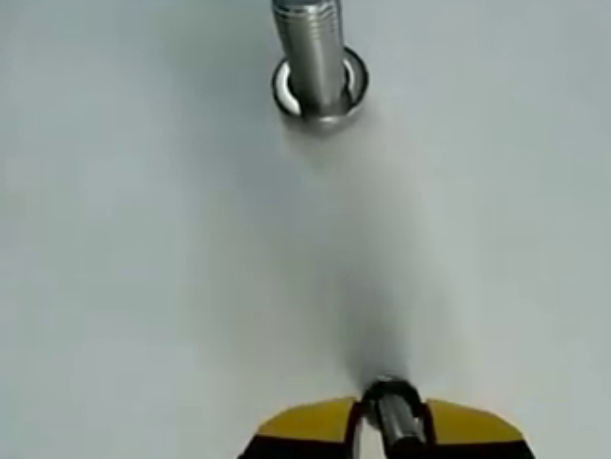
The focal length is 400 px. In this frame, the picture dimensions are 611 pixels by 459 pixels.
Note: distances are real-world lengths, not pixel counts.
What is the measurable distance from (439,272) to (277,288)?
6.1cm

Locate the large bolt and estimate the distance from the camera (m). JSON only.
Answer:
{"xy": [311, 33], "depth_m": 0.104}

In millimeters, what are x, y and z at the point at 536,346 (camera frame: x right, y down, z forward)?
(86, 46, 130)

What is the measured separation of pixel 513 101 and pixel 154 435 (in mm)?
209

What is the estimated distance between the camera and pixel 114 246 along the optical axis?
16.2cm

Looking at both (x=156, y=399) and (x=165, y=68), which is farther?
(x=165, y=68)

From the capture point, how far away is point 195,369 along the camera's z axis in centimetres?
14.7

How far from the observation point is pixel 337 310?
0.472ft

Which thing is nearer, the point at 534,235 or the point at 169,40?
the point at 534,235

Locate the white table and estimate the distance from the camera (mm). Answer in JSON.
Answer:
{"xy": [604, 242], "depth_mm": 133}

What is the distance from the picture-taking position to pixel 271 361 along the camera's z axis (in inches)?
5.64

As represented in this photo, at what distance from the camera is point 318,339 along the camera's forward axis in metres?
0.143

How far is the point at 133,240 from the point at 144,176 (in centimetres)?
2.8

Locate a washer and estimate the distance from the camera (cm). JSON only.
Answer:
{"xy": [322, 112], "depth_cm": 14.3}

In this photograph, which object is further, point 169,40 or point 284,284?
point 169,40

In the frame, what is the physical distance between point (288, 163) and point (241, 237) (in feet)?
0.113

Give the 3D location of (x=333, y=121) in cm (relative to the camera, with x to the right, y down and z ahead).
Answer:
(1.0, -4.0, 14.7)

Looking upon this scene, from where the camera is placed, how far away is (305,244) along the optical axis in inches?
5.93

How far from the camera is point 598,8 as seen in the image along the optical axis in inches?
6.15

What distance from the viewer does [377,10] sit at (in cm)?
16.9
